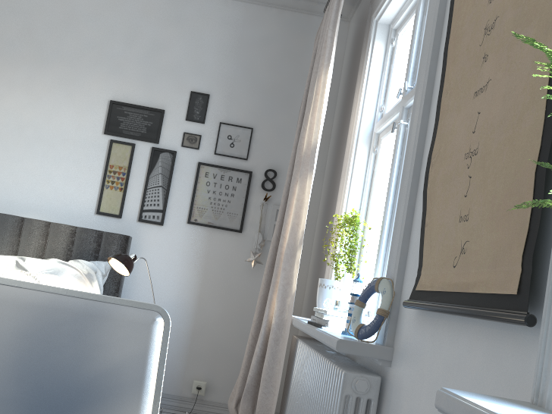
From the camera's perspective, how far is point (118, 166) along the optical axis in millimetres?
4399

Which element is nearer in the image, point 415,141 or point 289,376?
point 415,141

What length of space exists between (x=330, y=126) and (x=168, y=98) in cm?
110

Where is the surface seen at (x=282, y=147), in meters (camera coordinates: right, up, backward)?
(0.04, 0.40, -4.53)

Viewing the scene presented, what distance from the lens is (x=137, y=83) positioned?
4.48 metres

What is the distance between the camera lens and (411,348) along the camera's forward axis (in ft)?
6.58

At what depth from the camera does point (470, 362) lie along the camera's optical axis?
1.56m

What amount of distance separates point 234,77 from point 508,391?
3.51m

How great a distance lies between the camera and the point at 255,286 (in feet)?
14.5

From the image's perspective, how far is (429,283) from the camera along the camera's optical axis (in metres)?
1.86

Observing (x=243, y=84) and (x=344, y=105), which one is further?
(x=243, y=84)

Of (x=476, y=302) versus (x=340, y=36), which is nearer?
(x=476, y=302)

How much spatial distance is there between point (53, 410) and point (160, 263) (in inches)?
121

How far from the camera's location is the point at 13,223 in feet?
13.6

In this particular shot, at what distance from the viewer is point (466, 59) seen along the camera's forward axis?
73.7 inches

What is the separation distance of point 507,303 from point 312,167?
2136mm

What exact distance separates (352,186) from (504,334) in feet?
6.96

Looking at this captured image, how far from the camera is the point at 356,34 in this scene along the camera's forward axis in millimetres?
4253

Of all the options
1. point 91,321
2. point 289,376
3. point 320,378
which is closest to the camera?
point 91,321

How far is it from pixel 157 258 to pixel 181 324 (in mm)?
460

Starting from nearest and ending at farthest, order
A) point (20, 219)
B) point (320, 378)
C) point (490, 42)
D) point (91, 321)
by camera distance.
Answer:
1. point (91, 321)
2. point (490, 42)
3. point (320, 378)
4. point (20, 219)

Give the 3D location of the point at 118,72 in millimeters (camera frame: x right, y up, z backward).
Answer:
(-1050, 897, -4476)

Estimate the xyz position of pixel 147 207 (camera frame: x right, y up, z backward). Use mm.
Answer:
(-845, -3, -4388)
